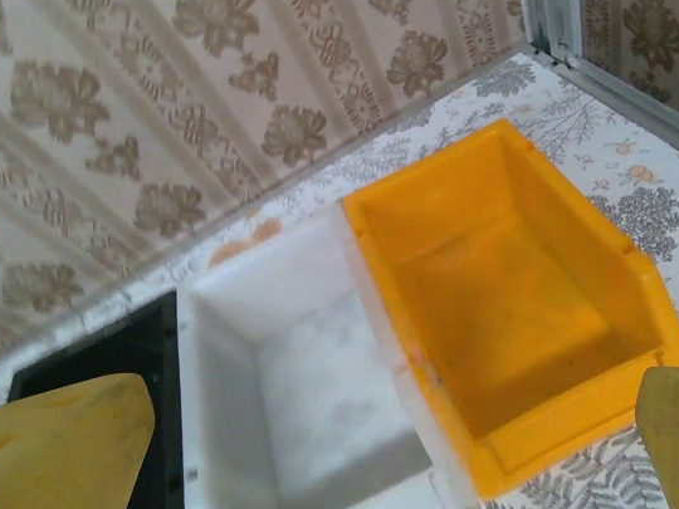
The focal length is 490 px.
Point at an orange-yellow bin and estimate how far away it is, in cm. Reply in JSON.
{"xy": [531, 314], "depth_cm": 30.9}
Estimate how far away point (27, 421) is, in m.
0.072
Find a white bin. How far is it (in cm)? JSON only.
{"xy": [297, 421], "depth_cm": 31.7}
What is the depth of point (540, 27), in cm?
50.0
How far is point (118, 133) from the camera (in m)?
0.410
